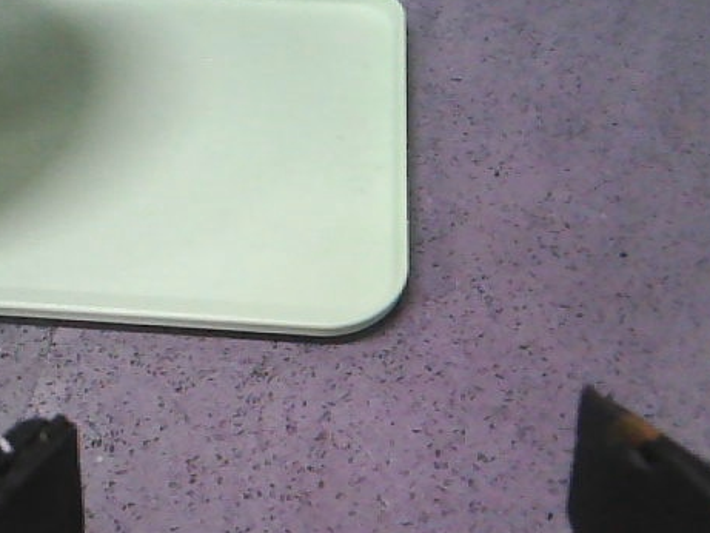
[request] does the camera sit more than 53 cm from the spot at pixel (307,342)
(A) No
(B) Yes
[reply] (A) No
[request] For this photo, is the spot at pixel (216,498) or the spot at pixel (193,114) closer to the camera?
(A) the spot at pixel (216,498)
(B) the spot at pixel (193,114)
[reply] (A) the spot at pixel (216,498)
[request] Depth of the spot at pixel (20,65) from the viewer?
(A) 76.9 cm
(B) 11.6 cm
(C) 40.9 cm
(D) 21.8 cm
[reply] (C) 40.9 cm
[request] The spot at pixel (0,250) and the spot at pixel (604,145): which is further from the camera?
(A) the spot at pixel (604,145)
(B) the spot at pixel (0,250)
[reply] (A) the spot at pixel (604,145)
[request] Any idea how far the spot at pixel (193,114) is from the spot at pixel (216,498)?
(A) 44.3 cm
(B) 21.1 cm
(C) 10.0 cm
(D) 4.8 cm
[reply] (B) 21.1 cm
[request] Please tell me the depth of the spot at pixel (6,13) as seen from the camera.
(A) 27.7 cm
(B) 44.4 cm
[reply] (B) 44.4 cm
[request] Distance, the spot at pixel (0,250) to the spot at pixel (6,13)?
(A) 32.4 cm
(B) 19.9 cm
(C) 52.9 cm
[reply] (B) 19.9 cm
